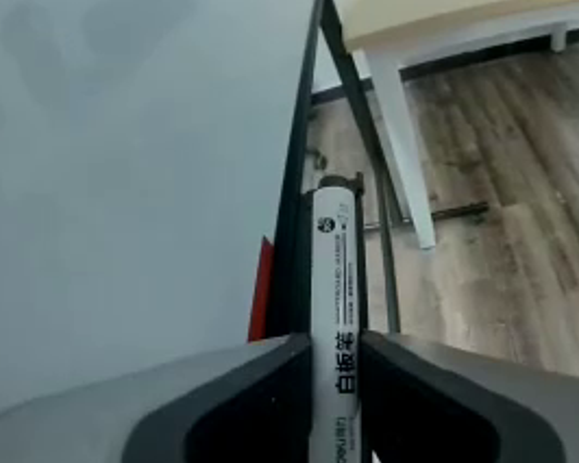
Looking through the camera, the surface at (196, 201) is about 12.6 cm away.
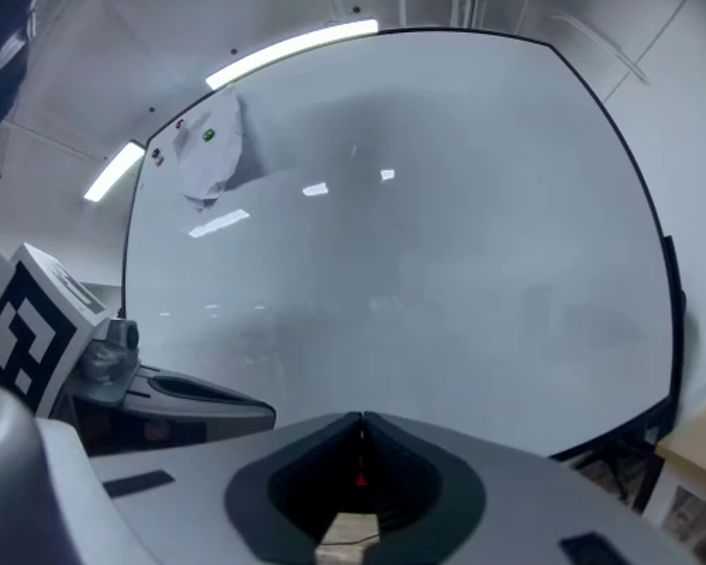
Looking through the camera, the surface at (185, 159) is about 39.5 cm away.
